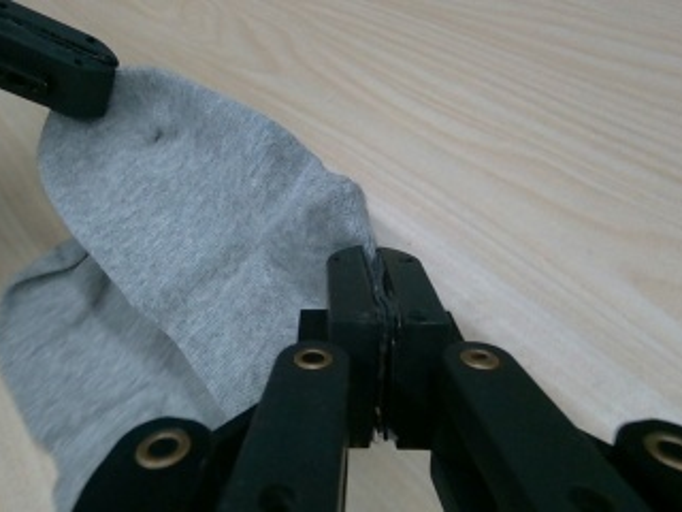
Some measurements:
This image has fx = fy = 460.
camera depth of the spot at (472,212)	19.4 centimetres
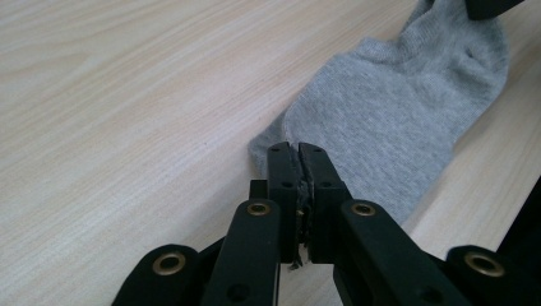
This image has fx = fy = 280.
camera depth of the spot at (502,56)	17.1 centimetres
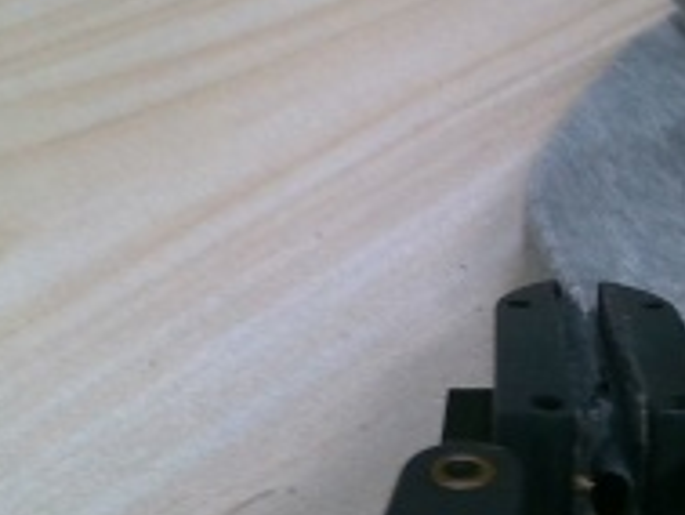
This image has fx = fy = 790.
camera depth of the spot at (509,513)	6.0 centimetres
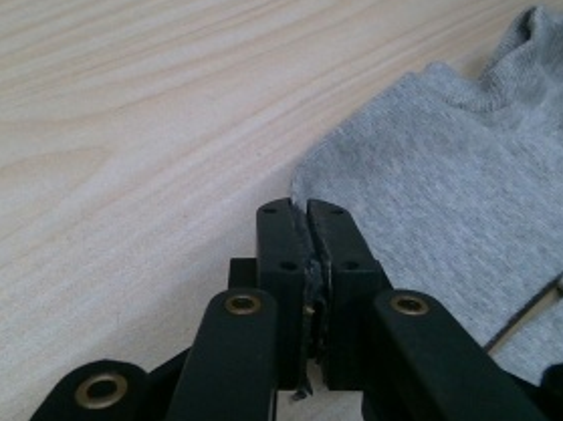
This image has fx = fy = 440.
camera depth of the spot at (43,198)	12.3 centimetres
